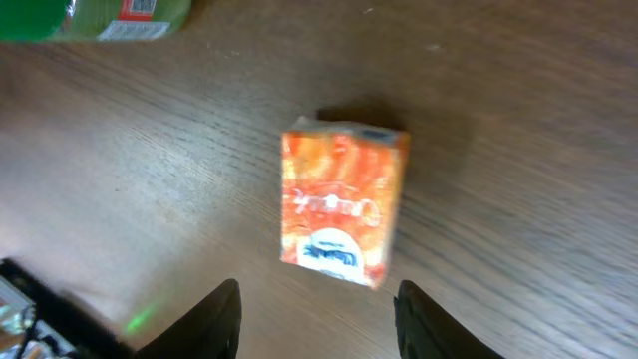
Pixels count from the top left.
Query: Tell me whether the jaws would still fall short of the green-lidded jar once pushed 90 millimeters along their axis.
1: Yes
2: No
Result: 2
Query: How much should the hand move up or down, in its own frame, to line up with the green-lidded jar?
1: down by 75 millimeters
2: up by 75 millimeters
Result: 2
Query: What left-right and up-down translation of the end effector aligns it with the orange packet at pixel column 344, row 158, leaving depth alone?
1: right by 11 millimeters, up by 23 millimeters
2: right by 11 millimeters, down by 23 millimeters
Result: 1
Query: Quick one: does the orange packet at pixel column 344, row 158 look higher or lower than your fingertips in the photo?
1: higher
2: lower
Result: 1
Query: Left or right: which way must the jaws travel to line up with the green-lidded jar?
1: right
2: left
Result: 2
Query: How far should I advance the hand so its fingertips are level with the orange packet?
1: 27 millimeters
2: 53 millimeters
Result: 2
